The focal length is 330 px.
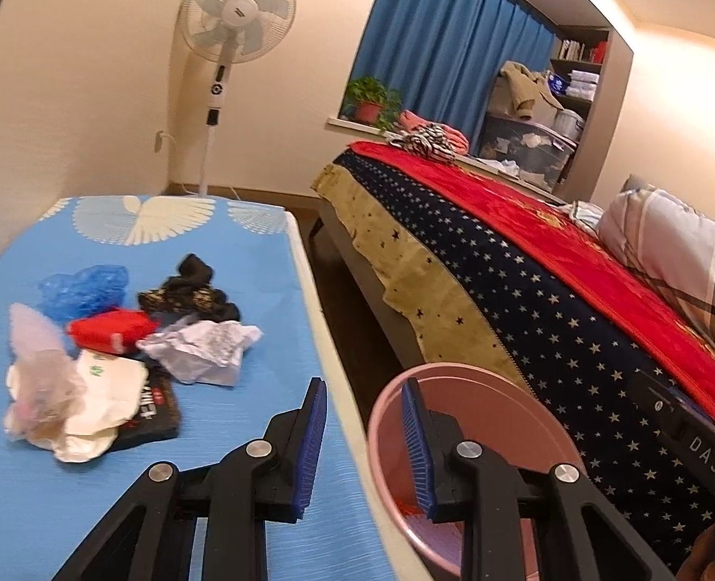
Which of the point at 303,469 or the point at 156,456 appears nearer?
the point at 303,469

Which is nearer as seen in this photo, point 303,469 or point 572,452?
point 303,469

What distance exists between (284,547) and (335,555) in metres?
0.030

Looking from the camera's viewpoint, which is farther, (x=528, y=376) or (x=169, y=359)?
(x=528, y=376)

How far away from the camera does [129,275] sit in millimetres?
321

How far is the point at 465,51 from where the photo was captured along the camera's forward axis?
1927 millimetres

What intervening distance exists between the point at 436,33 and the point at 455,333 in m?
2.409

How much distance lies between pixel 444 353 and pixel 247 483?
473mm

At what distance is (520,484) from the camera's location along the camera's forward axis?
0.197ft

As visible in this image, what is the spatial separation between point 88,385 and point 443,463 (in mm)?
243

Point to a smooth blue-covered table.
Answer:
(17,490)

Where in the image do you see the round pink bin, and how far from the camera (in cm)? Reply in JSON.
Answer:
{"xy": [478, 378], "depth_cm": 35.7}

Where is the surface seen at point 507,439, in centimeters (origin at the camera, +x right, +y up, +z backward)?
(18.4, -18.2, -34.5)

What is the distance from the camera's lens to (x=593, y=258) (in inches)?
18.71

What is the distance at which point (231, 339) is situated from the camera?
0.253 m

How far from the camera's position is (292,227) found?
54.0 centimetres

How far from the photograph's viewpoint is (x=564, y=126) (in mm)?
2006

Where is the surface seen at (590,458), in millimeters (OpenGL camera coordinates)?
(253, -180, -258)

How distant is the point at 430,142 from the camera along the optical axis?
38.31 inches
